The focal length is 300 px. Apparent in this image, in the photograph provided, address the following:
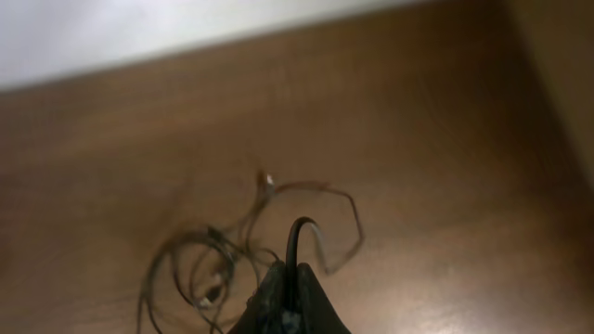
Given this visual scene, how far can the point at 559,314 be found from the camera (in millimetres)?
464

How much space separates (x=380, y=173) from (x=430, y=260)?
0.523 feet

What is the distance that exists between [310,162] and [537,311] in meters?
0.423

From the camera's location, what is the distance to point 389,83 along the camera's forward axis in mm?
552

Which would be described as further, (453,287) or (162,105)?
(162,105)

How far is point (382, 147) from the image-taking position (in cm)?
52.2

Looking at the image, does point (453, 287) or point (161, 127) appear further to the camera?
point (161, 127)

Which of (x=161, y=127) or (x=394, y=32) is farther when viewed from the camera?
(x=394, y=32)

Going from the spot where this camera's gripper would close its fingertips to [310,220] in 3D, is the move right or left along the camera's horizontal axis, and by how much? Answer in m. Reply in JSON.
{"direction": "right", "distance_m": 0.026}

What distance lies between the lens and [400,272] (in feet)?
1.553

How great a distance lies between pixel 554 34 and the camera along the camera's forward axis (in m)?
0.513

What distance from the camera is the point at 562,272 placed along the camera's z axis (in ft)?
1.568

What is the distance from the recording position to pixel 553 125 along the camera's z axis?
0.536 metres

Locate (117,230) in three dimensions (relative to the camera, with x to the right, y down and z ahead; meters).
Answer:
(-0.285, 0.104, 0.482)

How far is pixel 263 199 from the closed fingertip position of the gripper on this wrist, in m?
0.406

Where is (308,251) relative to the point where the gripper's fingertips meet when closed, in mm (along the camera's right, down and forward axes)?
(23, 102, 384)

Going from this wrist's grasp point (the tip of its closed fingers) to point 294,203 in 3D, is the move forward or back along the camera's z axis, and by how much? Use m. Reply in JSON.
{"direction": "forward", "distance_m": 0.402}

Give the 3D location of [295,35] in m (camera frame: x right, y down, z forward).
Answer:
(0.002, -0.248, 0.572)

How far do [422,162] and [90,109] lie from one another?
591 millimetres

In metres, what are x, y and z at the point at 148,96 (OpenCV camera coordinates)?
(-0.261, -0.126, 0.538)

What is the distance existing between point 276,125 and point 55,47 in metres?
0.369

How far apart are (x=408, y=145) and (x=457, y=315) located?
0.918 feet

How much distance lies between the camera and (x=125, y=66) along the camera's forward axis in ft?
1.805

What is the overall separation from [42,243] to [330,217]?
464mm

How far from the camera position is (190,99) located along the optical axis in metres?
0.538
